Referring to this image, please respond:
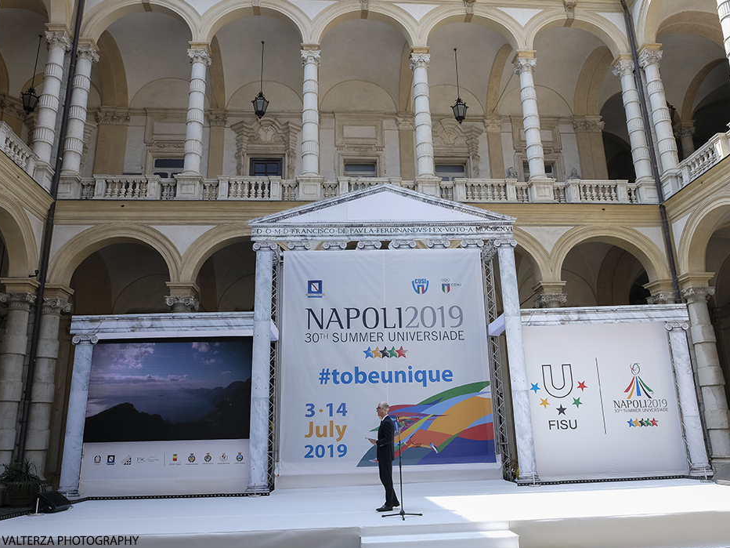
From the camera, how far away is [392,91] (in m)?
18.4

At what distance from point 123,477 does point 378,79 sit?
44.7ft

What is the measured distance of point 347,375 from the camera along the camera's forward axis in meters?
9.76

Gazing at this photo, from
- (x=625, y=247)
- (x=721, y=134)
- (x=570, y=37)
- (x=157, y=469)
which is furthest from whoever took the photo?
(x=570, y=37)

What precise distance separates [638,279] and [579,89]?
652cm

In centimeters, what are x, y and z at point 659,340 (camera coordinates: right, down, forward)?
(518, 117, 1016)

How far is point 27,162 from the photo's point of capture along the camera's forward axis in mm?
12695

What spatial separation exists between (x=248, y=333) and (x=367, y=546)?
16.3 feet

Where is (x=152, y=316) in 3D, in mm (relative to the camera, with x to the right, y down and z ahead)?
(-3567, 709, 10000)

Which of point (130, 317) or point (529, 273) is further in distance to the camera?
point (529, 273)

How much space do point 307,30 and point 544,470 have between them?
39.0 ft

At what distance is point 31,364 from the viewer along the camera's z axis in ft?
40.5

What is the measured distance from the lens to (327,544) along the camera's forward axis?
5.92 metres

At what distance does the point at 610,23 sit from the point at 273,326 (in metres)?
12.5

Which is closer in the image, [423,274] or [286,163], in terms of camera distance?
[423,274]

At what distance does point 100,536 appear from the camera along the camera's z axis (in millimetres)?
5972

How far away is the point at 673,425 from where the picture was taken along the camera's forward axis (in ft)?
32.2

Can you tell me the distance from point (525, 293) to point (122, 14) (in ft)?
44.2

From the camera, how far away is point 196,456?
939 centimetres

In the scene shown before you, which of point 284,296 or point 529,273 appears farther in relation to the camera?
point 529,273

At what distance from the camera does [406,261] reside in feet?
34.0

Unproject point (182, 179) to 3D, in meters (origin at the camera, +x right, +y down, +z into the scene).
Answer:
(-4.25, -2.20, 13.87)

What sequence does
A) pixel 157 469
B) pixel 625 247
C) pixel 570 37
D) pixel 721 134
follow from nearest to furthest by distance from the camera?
pixel 157 469 < pixel 721 134 < pixel 625 247 < pixel 570 37
